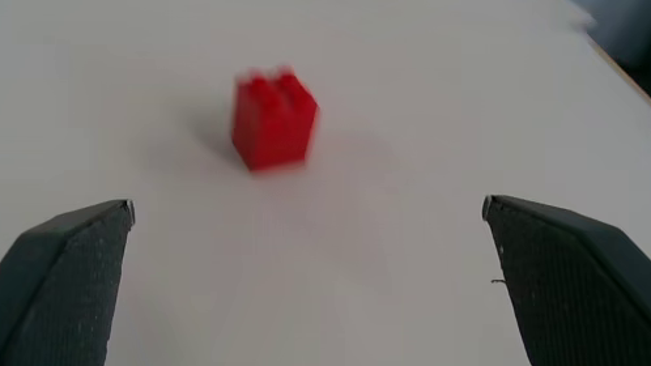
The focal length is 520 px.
Q1. Judging by the image, how wide do you think the red cube is, in inches?
A1. ~1.6 inches

